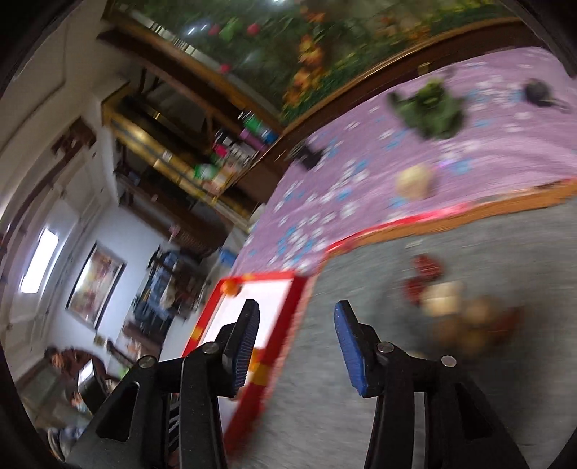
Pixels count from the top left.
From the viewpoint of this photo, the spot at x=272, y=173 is 1.55 m away.
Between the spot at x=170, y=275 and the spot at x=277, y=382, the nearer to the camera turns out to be the spot at x=277, y=382.
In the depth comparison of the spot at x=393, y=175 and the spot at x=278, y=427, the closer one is the spot at x=278, y=427.
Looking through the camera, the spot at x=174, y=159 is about 1.87 m away.
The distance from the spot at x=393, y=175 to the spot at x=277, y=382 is 0.30 m.
